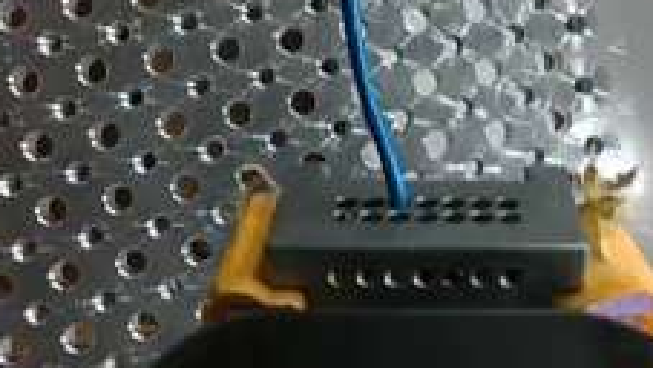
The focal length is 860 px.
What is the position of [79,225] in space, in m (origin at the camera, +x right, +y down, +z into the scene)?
(-0.075, 0.013, 0.277)

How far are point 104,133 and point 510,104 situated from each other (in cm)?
12.7

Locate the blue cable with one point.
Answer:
(355,1)

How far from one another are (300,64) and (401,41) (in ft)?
0.106

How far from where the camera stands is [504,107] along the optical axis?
0.274 m

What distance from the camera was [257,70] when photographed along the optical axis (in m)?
0.274

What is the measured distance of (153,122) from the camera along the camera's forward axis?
0.275m

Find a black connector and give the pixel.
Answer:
(421, 254)

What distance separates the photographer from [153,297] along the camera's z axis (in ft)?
0.913

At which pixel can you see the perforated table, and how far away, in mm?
[33,33], 274 mm

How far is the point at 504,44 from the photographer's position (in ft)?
0.895

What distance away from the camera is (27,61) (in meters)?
0.274

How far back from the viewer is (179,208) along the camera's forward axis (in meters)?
0.276

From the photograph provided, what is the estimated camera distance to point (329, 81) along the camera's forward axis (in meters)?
0.273

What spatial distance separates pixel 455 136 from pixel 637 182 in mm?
62

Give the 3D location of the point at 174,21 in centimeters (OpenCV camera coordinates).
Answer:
(-4.6, -5.0, 27.3)
